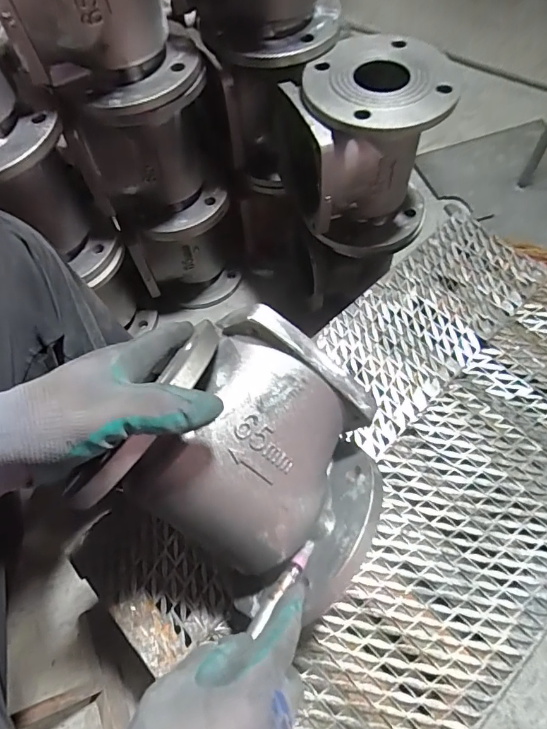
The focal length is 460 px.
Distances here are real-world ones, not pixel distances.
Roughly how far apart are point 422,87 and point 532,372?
1.215ft

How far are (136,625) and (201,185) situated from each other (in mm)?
631

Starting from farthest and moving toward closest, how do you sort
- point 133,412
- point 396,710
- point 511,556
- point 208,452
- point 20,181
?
point 20,181 → point 511,556 → point 396,710 → point 208,452 → point 133,412

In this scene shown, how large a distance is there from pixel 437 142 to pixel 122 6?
85.0 cm

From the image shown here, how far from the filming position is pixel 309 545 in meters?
0.376

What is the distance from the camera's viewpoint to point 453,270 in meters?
0.660

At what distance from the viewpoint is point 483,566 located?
0.476 meters

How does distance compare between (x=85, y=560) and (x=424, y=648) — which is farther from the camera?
(x=85, y=560)

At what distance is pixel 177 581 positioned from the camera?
48.2 cm

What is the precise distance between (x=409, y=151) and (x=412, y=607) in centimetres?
53.0

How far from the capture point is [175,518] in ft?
1.162

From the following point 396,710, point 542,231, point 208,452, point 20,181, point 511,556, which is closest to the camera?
point 208,452

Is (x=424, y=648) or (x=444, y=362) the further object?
(x=444, y=362)

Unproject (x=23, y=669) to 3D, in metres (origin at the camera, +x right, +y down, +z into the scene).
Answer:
(-0.348, 0.424, 0.635)

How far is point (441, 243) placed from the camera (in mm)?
680

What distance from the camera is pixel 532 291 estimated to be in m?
0.629

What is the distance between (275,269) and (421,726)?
0.740m

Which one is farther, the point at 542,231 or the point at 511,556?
the point at 542,231

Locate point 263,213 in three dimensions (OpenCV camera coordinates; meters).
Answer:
(-0.018, -0.277, 0.841)

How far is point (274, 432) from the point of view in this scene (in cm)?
35.0

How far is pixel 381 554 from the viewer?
485 millimetres

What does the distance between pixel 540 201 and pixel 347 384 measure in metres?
0.880

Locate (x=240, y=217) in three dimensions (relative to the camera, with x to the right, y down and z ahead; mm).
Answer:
(-62, -273, 853)
